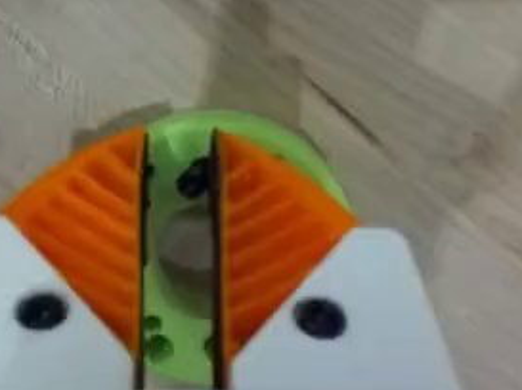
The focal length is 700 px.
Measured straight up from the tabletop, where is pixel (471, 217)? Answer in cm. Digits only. 0.0
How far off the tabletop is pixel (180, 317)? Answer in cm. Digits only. 4.6
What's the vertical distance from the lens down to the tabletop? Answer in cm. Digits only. 21.4
